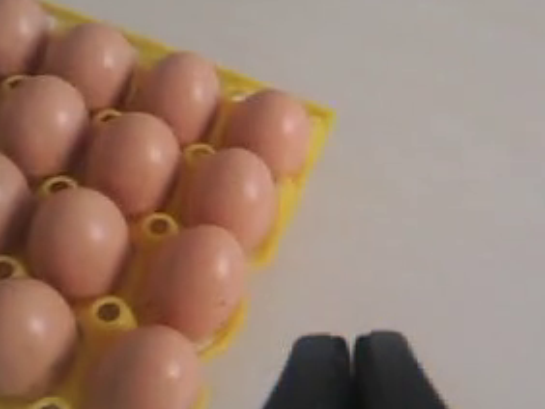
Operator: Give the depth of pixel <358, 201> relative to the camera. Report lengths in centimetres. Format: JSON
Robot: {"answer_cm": 52.0}
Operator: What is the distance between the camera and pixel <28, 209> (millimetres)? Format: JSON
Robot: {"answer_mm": 416}
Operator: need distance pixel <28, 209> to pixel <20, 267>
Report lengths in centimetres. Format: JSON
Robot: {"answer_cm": 2.7}
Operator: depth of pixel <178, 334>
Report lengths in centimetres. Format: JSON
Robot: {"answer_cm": 37.7}
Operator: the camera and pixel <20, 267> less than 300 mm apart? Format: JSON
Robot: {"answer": false}
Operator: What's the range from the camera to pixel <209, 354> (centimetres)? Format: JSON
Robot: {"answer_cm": 40.8}
